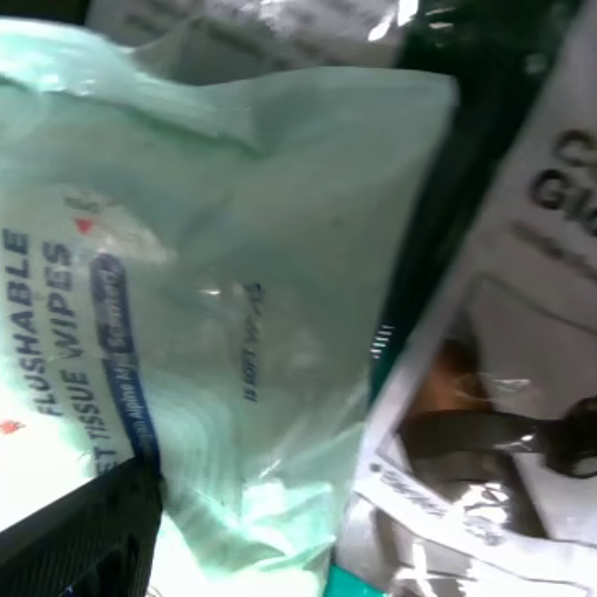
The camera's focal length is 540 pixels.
finger alignment to the green Zappy wipes packet at (156, 221) - Left: 3 centimetres; up: 5 centimetres
